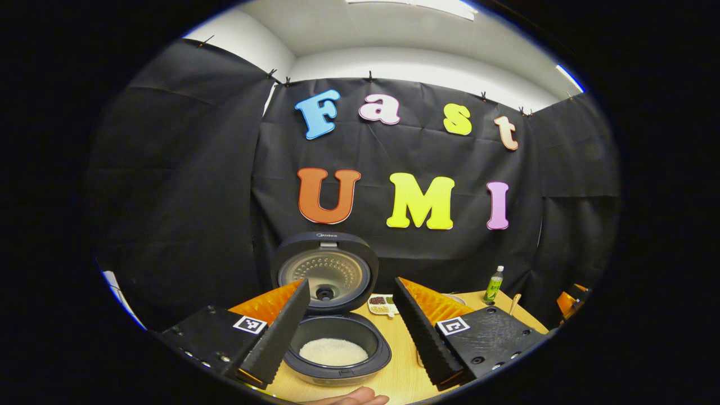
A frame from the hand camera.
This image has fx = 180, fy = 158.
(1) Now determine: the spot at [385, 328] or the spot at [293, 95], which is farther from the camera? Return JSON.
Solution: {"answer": "spot at [293, 95]"}
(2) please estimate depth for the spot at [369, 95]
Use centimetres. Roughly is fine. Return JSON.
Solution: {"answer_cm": 90}
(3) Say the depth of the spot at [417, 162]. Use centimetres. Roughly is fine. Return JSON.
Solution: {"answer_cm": 90}
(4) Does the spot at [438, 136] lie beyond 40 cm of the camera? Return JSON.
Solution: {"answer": true}
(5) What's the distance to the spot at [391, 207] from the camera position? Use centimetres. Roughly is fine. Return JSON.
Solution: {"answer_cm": 90}
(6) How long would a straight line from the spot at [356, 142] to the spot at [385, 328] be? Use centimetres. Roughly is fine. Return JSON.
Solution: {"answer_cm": 99}
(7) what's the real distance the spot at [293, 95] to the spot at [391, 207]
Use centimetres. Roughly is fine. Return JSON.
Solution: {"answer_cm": 102}
